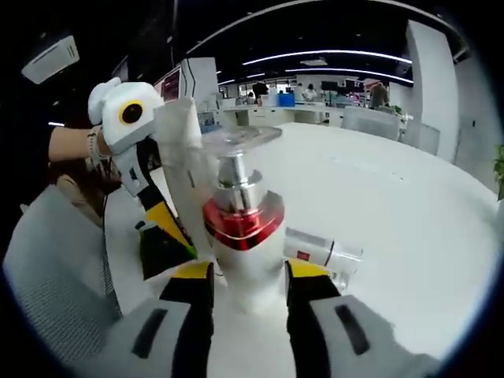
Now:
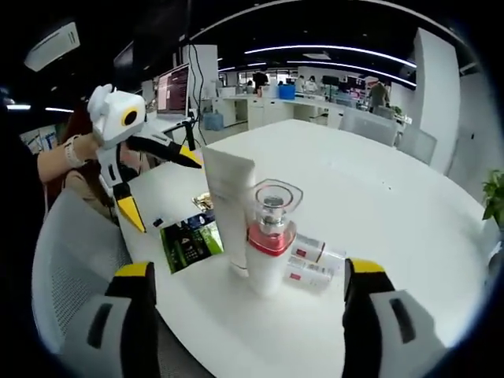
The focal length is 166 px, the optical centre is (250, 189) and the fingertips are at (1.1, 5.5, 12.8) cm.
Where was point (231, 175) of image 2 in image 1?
[178, 132]
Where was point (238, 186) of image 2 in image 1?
[182, 143]
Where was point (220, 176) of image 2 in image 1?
[170, 137]
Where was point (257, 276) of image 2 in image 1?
[232, 284]
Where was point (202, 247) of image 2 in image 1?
[181, 251]
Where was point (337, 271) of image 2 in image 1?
[353, 275]
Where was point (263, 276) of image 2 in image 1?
[239, 282]
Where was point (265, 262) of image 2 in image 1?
[232, 259]
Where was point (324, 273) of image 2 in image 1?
[337, 280]
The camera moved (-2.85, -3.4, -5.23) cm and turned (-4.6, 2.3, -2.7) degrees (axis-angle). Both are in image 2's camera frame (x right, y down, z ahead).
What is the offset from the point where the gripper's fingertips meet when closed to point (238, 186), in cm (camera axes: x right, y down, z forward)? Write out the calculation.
In image 1: (182, 143)
Lens distortion: small
Corrected for the turn = (182, 143) rotated by (4.6, -2.3, 2.7) degrees = (175, 124)
Shift in x = 175 - 238 = -63 px
Pixels from centre = 175 - 250 = -75 px
Depth = (focal length * move right - pixels from centre * move ahead) / shift = (166 * (-2.85) - (-75) * (-5.23)) / (-63) = (-473.1 - 392.25) / (-63) = -865.35 / (-63) = 13.7 cm
Right of the camera = (x - centre x) * depth / focal length = (238 - 250) * 13.7 / 166 = -1.0 cm
Down from the camera = (y - centre y) * depth / focal length = (186 - 189) * 13.7 / 166 = -0.2 cm
From the fingertips = (right, down, depth) - fingertips = (-1.0, -0.2, 13.7) - (1.1, 5.5, 12.8) = (-2.1, -5.7, 0.9) cm
If I closed now, would that point be between the fingertips? no
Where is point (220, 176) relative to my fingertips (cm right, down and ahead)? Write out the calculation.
In image 1: (170, 137)
Lens distortion: too large to triangulate
Depth: about 14.2 cm
Right of the camera = (x - centre x) * depth / focal length = (220 - 250) * 14.2 / 166 = -2.6 cm
Down from the camera = (y - centre y) * depth / focal length = (176 - 189) * 14.2 / 166 = -1.1 cm
From the fingertips = (right, down, depth) - fingertips = (-2.6, -1.1, 14.2) - (1.1, 5.5, 12.8) = (-3.7, -6.6, 1.4) cm
If I closed now, would that point be between the fingertips? no
